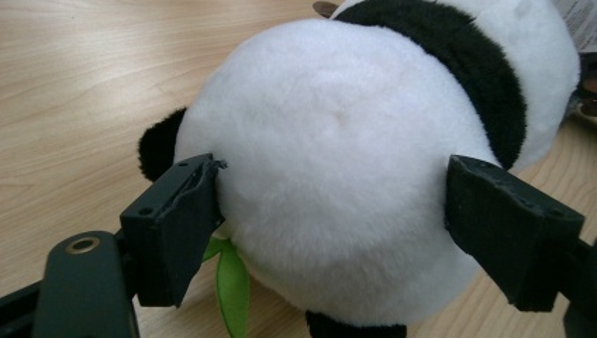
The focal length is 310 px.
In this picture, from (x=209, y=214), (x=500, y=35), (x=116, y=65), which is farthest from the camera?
(x=116, y=65)

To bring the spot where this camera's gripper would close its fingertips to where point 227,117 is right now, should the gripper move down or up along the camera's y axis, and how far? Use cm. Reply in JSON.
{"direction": "up", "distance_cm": 1.9}

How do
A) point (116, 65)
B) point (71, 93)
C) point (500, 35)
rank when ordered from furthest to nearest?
point (116, 65), point (71, 93), point (500, 35)

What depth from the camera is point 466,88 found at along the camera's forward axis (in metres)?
0.125

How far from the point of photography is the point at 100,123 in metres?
0.194

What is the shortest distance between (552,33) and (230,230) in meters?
0.161

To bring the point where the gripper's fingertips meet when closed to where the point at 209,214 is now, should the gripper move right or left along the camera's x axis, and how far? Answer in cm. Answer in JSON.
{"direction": "left", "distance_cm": 3.7}

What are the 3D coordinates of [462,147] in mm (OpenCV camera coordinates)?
(54, -7, 101)

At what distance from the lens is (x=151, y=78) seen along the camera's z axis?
23.0 cm

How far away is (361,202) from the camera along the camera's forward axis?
0.099m

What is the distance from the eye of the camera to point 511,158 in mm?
132

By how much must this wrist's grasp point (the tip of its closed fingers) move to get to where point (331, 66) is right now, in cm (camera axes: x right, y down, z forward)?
(0.2, -4.0, 0.2)

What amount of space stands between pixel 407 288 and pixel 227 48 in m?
0.255

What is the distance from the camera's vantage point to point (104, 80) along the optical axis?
21.7cm

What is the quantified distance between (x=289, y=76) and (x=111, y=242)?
7.9 cm

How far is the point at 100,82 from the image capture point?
0.706 feet

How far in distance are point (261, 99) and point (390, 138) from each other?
0.048 meters

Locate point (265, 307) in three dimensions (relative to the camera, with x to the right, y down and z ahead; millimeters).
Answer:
(-17, 69, 152)

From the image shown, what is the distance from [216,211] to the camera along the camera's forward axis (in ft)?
0.333

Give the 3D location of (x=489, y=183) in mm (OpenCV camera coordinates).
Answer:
(47, 4, 75)

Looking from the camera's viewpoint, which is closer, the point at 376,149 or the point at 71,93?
the point at 376,149

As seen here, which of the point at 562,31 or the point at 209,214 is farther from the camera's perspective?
the point at 562,31

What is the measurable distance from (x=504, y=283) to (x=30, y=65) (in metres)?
0.288

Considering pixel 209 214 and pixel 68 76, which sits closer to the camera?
pixel 209 214

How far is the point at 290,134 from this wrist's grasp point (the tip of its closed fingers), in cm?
1.9

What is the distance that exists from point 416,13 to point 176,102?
16.7cm

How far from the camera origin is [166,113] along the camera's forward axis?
21.3 centimetres
